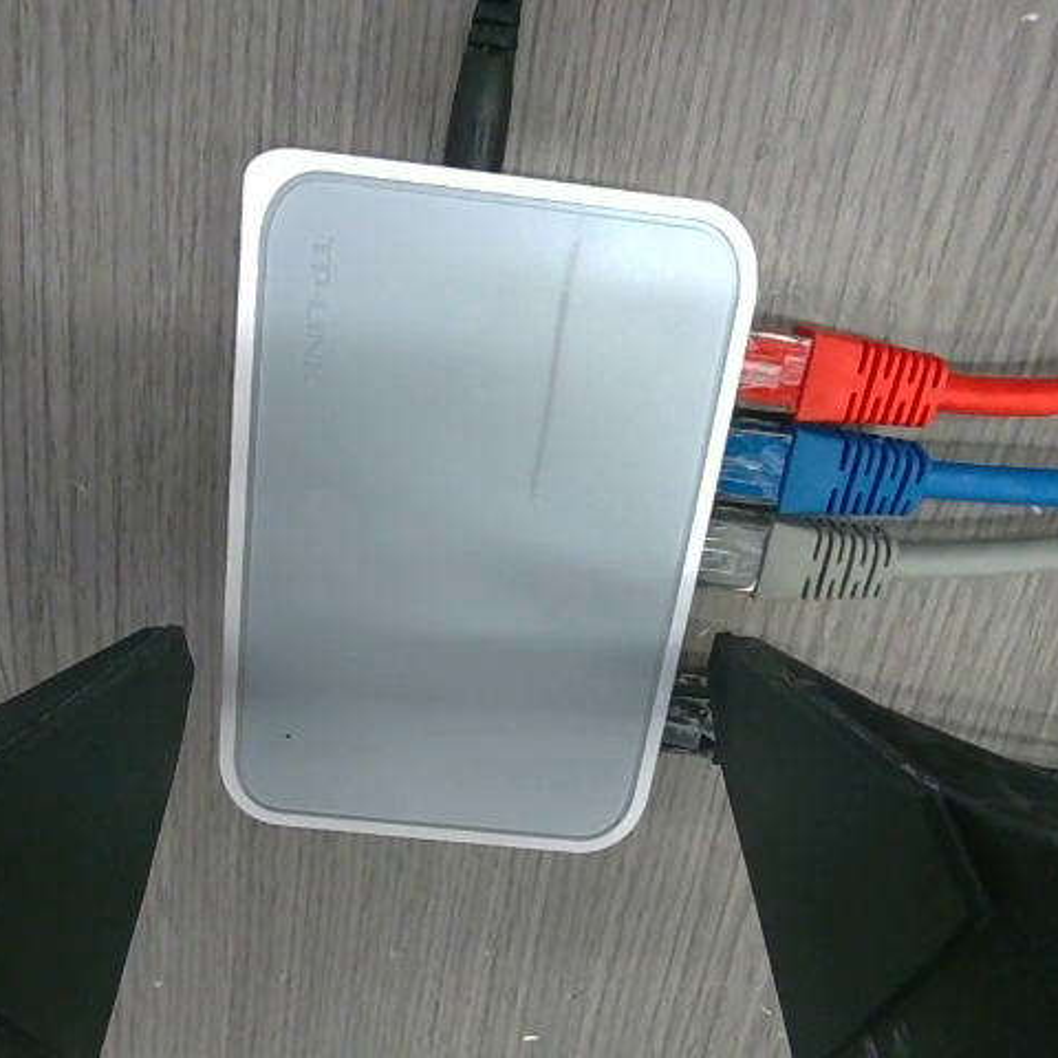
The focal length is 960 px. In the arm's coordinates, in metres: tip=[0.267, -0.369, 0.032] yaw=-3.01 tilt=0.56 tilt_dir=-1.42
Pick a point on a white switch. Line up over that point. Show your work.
White switch: at (477, 497)
Spot straight below the gripper: (442, 648)
Offset right in the picture ~ 0.005 m
Offset up in the picture ~ 0.026 m
Picture right, in the arm's axes = (cos(yaw), sin(yaw)) = (cos(-3.01), sin(-3.01)) = (-0.991, -0.131)
Picture up, in the arm's axes = (-sin(yaw), cos(yaw)) = (0.131, -0.991)
Move = offset right * picture right + offset up * picture up = 0.005 * (-0.991, -0.131) + 0.026 * (0.131, -0.991) = (-0.002, -0.026) m
New position = tip + move = (0.267, -0.369) + (-0.002, -0.026) = (0.265, -0.395) m
Length of the move = sqrt((-0.002)**2 + (-0.026)**2) = 0.026 m
Lined up before moving (within 0.02 m)? 0.026 >= 0.02, so no
